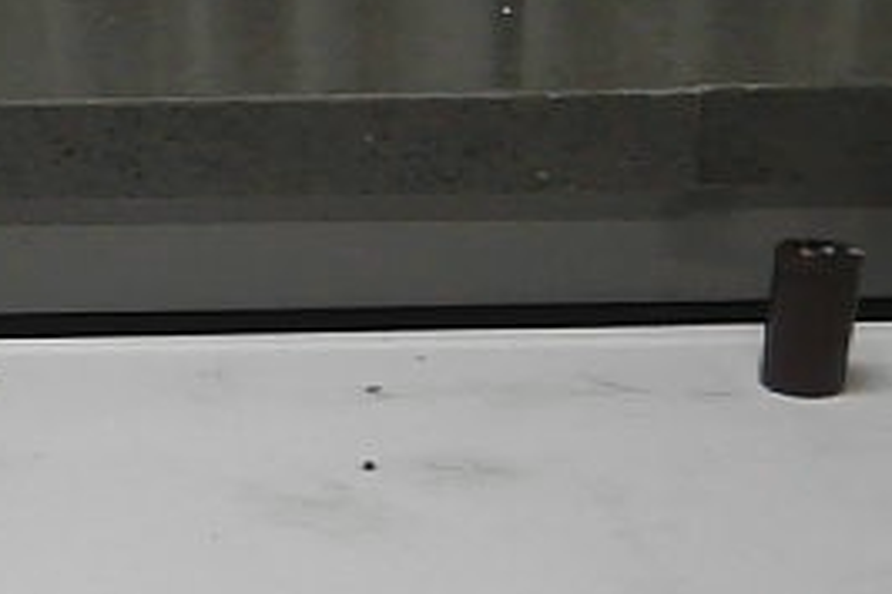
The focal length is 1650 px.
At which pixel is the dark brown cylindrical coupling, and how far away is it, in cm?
(809, 320), 57.8 cm
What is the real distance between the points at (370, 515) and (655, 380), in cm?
15.1
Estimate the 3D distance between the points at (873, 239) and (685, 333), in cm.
8.6
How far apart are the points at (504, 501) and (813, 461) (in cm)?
10.9
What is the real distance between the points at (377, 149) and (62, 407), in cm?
15.4
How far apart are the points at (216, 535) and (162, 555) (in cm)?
1.9
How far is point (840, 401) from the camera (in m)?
0.589
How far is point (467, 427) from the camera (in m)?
0.575
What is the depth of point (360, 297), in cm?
66.8
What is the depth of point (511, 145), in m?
0.620
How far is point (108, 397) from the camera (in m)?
0.607
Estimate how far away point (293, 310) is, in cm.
67.2
